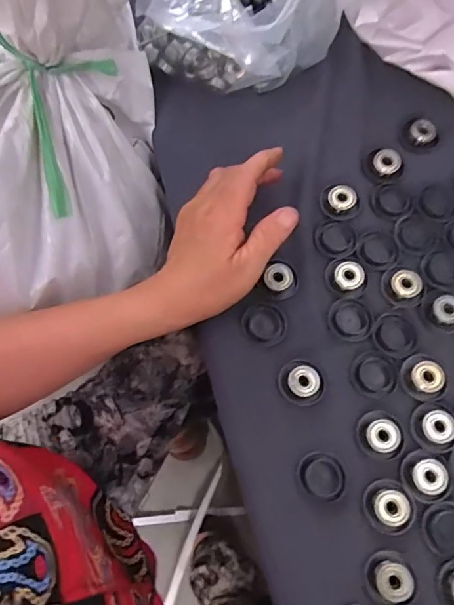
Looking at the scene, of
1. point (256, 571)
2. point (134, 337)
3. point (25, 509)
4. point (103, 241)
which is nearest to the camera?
point (25, 509)

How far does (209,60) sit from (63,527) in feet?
1.28

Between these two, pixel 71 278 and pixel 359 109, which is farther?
pixel 359 109

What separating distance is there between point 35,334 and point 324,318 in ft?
0.72

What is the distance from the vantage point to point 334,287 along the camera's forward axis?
1.298 feet

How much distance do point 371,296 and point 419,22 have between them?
227 mm

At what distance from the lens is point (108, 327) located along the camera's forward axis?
13.67 inches

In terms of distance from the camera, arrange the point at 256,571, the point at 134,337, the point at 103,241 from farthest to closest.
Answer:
1. the point at 256,571
2. the point at 103,241
3. the point at 134,337

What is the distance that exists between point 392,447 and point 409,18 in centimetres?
33.5

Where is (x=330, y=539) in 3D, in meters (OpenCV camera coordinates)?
(0.067, 0.160, 0.352)

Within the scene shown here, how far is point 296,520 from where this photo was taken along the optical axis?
14.03 inches

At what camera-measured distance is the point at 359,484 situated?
36.0 cm

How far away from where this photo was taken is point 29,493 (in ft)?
1.03

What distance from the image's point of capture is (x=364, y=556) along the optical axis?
13.69 inches

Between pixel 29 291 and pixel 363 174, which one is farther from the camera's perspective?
pixel 363 174

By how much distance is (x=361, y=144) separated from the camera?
42.7cm

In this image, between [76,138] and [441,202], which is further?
[441,202]

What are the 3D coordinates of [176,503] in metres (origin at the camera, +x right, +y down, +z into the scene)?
(-0.088, 0.325, 0.802)

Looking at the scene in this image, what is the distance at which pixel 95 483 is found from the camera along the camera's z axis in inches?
17.55

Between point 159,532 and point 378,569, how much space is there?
20.59 inches

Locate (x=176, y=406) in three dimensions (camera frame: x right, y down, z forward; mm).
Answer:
(-48, 91, 435)

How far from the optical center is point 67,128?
0.36 meters

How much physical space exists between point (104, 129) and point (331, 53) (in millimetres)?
216
